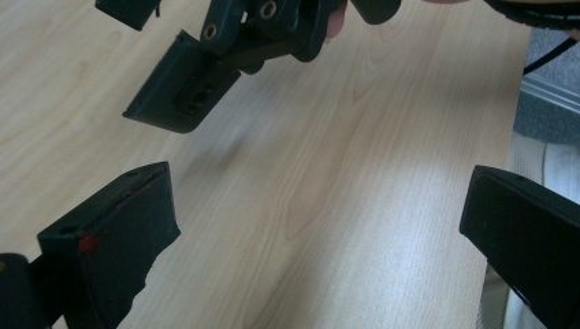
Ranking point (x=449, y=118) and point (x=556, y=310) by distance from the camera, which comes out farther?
point (x=449, y=118)
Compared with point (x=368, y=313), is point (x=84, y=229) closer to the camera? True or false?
true
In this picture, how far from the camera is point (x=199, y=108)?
approx. 111 mm
